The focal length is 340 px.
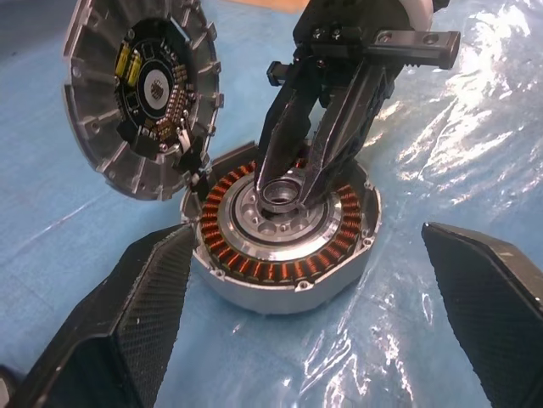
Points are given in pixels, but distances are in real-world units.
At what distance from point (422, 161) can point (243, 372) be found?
0.509 feet

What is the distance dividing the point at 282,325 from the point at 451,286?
76 mm

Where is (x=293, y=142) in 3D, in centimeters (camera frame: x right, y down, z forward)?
(1.0, -3.1, 16.5)

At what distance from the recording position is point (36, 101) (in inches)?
10.80

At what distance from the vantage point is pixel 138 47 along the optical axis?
12.5 centimetres

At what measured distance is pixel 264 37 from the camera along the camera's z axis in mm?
329

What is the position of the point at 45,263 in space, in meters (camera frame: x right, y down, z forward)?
(-0.116, 0.029, 0.170)

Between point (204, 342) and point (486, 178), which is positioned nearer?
point (204, 342)

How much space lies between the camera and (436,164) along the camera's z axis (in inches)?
7.93

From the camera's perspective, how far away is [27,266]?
0.557ft

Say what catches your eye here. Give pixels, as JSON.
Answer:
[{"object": "small metal ring", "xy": [280, 193]}]

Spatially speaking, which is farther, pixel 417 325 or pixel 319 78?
pixel 319 78

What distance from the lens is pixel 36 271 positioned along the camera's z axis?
0.550 ft

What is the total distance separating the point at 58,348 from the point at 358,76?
14.4 centimetres

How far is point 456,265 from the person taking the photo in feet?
0.274

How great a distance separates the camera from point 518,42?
291 millimetres

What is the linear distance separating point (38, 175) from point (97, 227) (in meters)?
0.071

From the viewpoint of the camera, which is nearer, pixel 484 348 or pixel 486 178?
pixel 484 348
